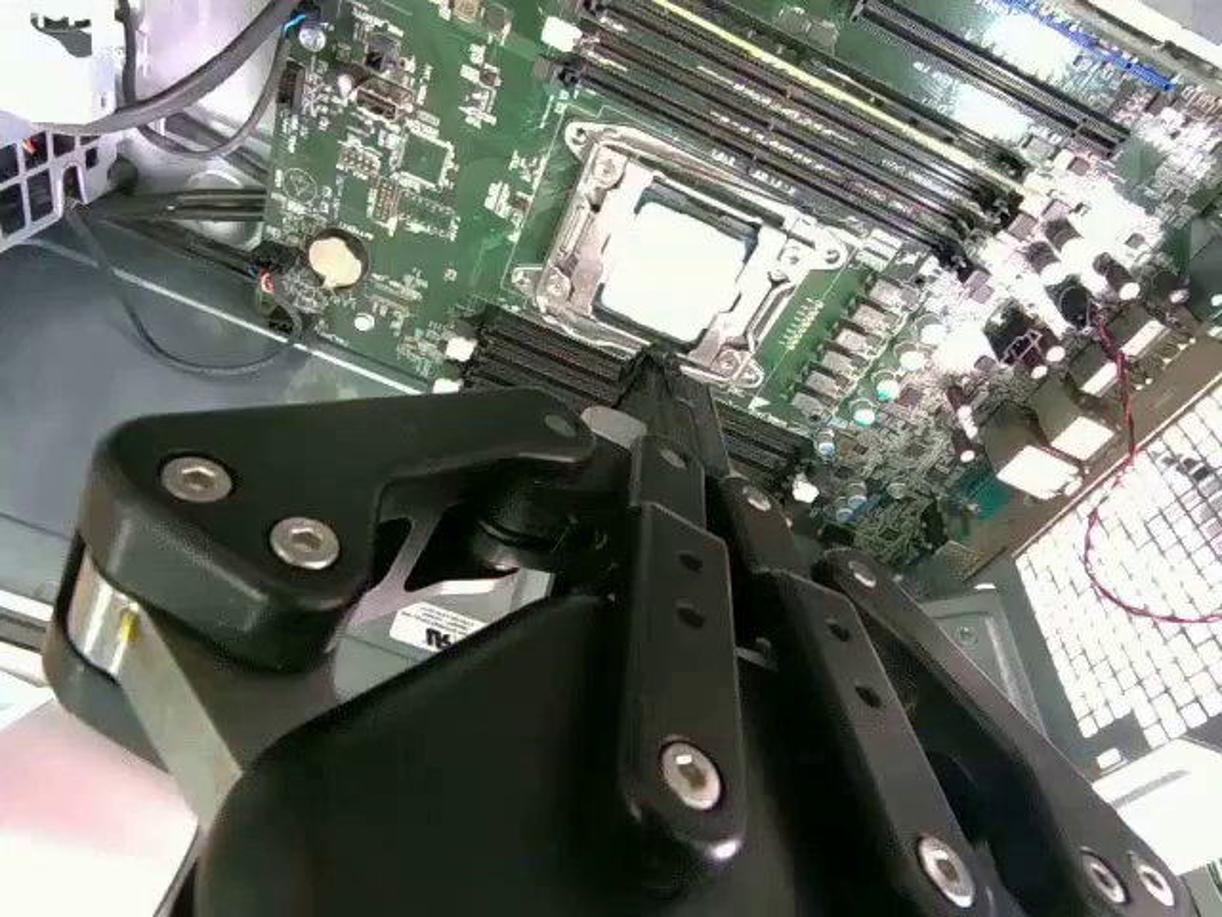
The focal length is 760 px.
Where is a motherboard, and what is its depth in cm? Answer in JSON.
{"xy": [898, 220], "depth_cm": 21.5}
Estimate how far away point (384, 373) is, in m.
0.240
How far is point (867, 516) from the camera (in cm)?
26.0
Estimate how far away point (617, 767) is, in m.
0.063
